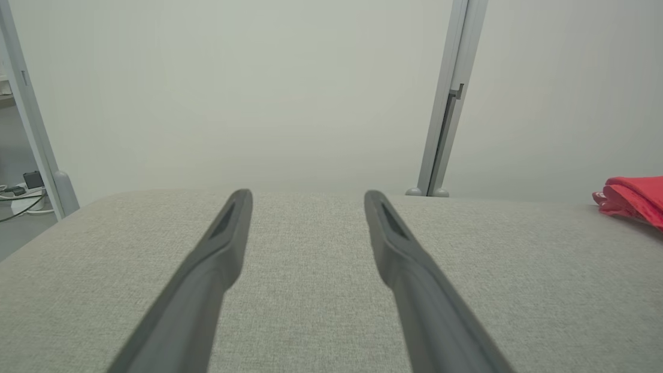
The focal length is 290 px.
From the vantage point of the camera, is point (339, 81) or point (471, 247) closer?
point (471, 247)

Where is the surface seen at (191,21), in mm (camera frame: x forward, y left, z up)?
(607, 305, 360)

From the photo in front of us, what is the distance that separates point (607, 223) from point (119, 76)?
3.224ft

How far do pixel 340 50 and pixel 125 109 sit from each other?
1.807ft

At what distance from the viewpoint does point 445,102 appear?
0.686m

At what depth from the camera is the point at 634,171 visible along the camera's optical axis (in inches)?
29.71

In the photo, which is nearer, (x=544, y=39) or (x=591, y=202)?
(x=544, y=39)

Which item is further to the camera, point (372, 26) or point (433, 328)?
point (372, 26)

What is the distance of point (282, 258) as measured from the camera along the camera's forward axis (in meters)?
0.311

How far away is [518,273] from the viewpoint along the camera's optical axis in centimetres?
30.3

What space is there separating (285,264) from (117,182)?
29.42 inches

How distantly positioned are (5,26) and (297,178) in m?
0.798

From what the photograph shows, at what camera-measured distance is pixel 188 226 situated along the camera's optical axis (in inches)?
14.35

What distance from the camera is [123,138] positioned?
73.0 centimetres

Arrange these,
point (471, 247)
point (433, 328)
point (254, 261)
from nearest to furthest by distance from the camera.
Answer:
point (433, 328) → point (254, 261) → point (471, 247)

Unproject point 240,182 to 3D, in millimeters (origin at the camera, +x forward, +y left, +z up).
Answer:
(780, 246, 11)

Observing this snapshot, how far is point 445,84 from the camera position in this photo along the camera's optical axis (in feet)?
2.189

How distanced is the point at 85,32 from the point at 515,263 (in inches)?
36.37

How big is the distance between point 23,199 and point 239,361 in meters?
1.419

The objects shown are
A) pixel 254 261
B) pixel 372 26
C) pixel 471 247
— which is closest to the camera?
pixel 254 261

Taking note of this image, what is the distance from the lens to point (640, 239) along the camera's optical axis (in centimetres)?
37.8

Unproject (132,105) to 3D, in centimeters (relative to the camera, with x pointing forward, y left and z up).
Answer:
(69.0, 49.4, 20.1)

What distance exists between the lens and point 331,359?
217mm
